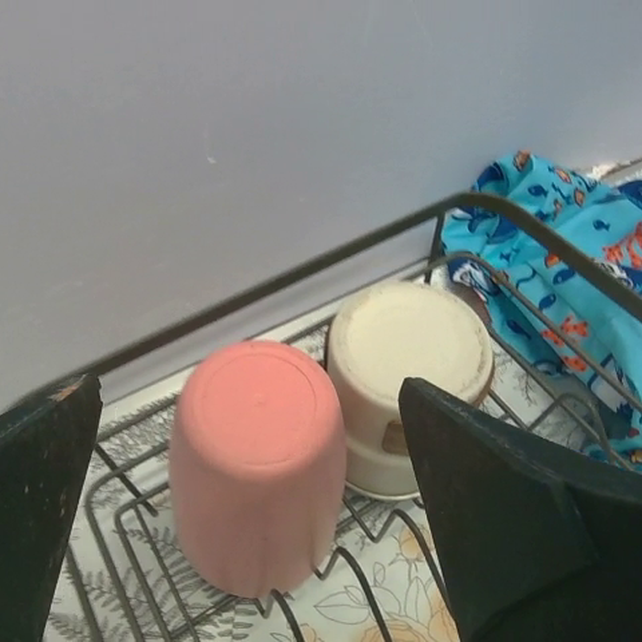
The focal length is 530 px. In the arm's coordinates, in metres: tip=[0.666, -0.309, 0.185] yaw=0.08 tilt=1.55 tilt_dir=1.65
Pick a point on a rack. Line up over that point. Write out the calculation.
Rack: at (159, 614)
Going straight down, the gripper lands at: (250, 428)
Gap right in the image ≈ -0.046 m
Gap up in the image ≈ -0.031 m
Image right, in the arm's axes = (cos(yaw), sin(yaw)) = (cos(0.08), sin(0.08)) = (0.997, 0.080)
Image up, in the arm's axes = (-sin(yaw), cos(yaw)) = (-0.080, 0.997)
Move = gap right × image right + gap up × image up = -0.046 × (0.997, 0.080) + (-0.031) × (-0.080, 0.997) = (-0.043, -0.035) m
Target = tip + move = (0.666, -0.309) + (-0.043, -0.035) = (0.623, -0.344) m
Length of the move = √((-0.043)² + (-0.035)²) = 0.055 m
Lined up to begin with (within 0.02 m)? 0.055 ≥ 0.02, so no
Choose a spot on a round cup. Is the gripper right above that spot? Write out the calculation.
Round cup: at (396, 331)
Going straight down, the gripper lands at: (250, 428)
Gap right in the image ≈ 0.058 m
Gap up in the image ≈ 0.053 m
Image right, in the arm's axes = (cos(yaw), sin(yaw)) = (cos(0.08), sin(0.08)) = (0.997, 0.080)
Image up, in the arm's axes = (-sin(yaw), cos(yaw)) = (-0.080, 0.997)
Move = gap right × image right + gap up × image up = 0.058 × (0.997, 0.080) + 0.053 × (-0.080, 0.997) = (0.054, 0.057) m
Target = tip + move = (0.666, -0.309) + (0.054, 0.057) = (0.720, -0.252) m
Length of the move = √(0.054² + 0.057²) = 0.079 m
Lined up (within 0.02 m)? 0.079 ≥ 0.02, so no
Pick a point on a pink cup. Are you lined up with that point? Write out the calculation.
Pink cup: at (257, 442)
Going straight down, the gripper lands at: (250, 428)
Gap right in the image ≈ 0.002 m
Gap up in the image ≈ -0.004 m
Image right, in the arm's axes = (cos(yaw), sin(yaw)) = (cos(0.08), sin(0.08)) = (0.997, 0.080)
Image up, in the arm's axes = (-sin(yaw), cos(yaw)) = (-0.080, 0.997)
Move = gap right × image right + gap up × image up = 0.002 × (0.997, 0.080) + (-0.004) × (-0.080, 0.997) = (0.002, -0.004) m
Target = tip + move = (0.666, -0.309) + (0.002, -0.004) = (0.668, -0.313) m
Length of the move = √(0.002² + (-0.004)²) = 0.004 m
Lined up (within 0.02 m)? 0.004 < 0.02, so yes
